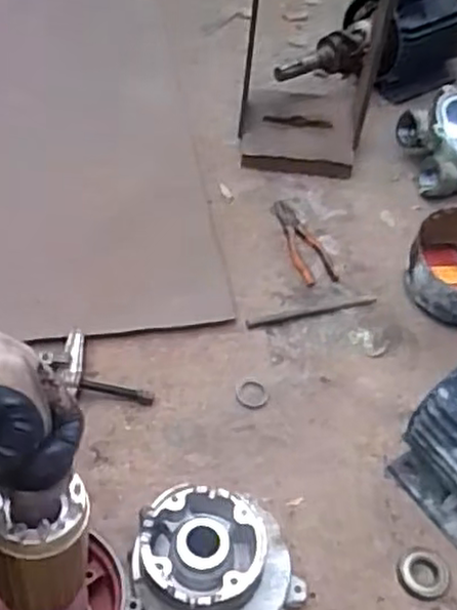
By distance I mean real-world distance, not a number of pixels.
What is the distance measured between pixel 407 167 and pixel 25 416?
1076mm

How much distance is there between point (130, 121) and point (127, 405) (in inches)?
33.92

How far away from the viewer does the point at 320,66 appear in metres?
1.440

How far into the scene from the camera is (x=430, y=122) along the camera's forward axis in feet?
4.269

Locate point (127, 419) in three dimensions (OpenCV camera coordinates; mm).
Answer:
(-141, 160, 991)

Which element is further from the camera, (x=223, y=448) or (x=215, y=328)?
(x=215, y=328)

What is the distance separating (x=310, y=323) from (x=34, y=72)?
3.363ft

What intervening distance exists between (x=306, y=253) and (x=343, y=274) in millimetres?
72

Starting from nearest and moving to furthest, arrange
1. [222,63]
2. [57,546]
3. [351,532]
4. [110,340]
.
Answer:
[57,546], [351,532], [110,340], [222,63]

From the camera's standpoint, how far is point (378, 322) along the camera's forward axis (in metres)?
1.142

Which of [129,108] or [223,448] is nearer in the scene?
[223,448]

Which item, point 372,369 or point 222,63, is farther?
point 222,63

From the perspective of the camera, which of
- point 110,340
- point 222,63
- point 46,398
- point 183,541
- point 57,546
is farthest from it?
point 222,63

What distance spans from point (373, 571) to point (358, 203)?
67.7 cm

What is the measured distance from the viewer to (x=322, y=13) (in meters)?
1.661

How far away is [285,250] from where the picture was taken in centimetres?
122.9

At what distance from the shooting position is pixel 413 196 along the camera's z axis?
4.353 ft

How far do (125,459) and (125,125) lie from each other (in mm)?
955

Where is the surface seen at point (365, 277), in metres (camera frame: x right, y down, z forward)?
(0.221, -0.043, 1.191)

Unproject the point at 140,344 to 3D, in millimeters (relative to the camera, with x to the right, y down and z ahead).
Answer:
(-131, 60, 1066)

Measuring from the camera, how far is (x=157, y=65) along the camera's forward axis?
161.0 centimetres

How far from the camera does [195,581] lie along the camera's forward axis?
2.479 feet

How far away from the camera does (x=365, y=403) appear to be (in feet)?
3.427
